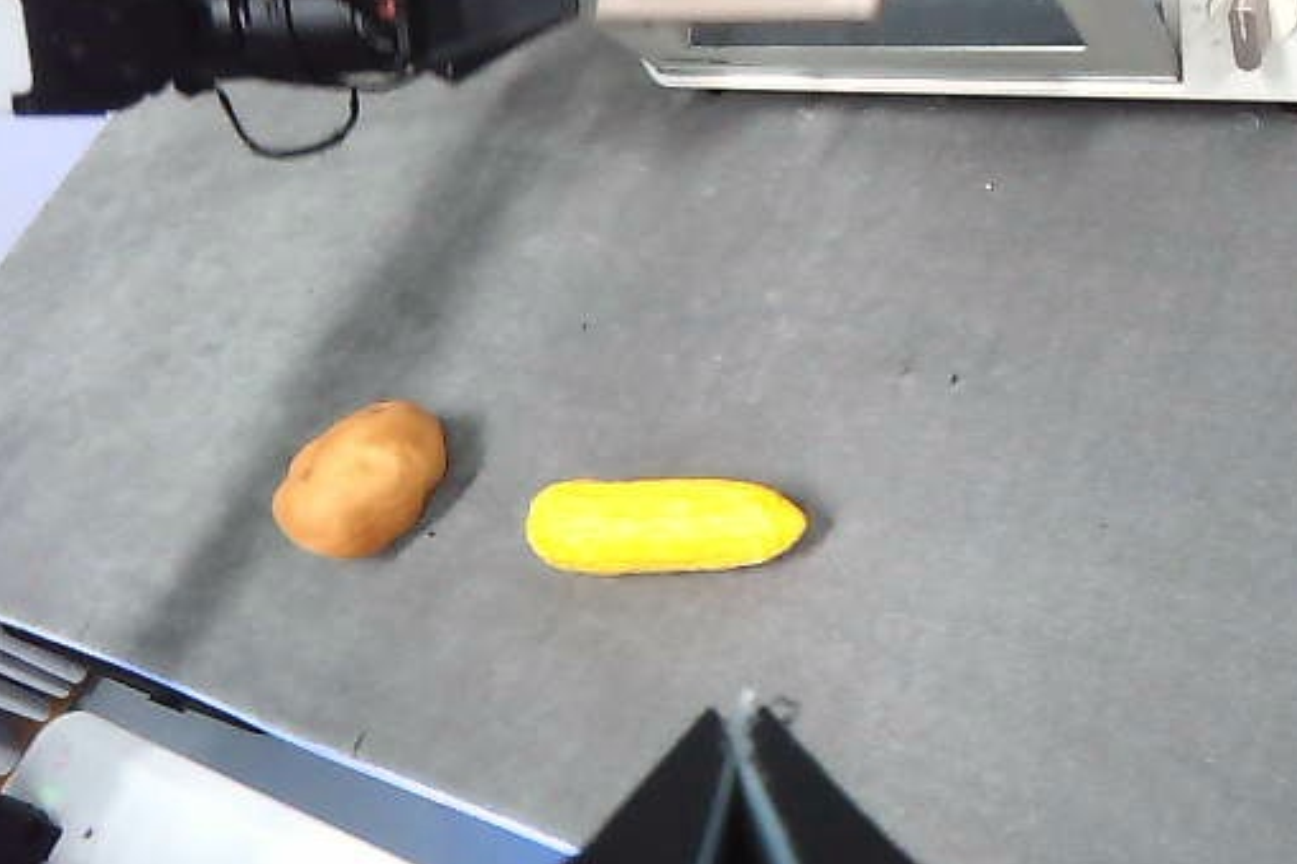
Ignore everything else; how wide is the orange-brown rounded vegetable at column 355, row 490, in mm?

About 91 mm.

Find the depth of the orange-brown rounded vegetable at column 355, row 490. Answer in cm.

About 56.8 cm.

